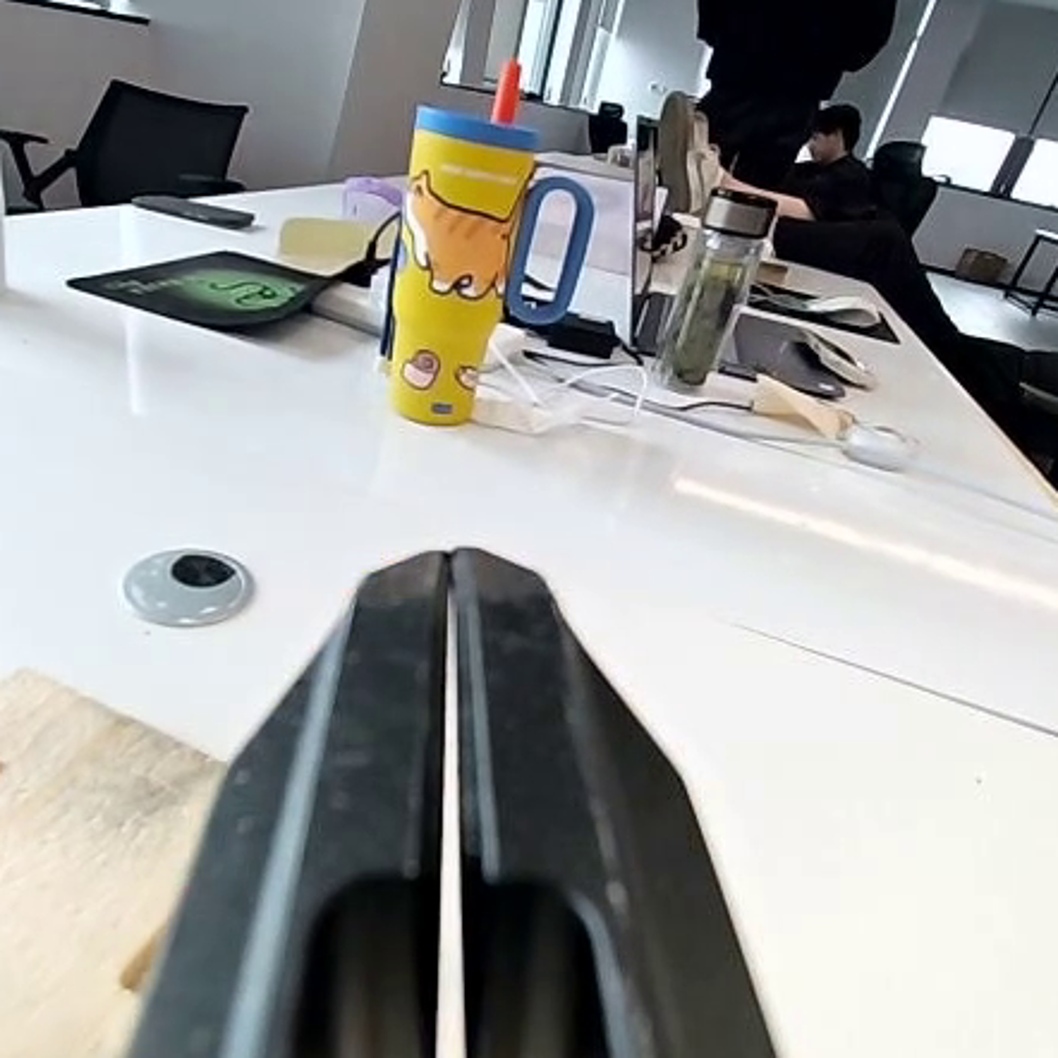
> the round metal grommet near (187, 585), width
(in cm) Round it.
6 centimeters
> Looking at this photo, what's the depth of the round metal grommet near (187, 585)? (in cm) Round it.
34 centimeters
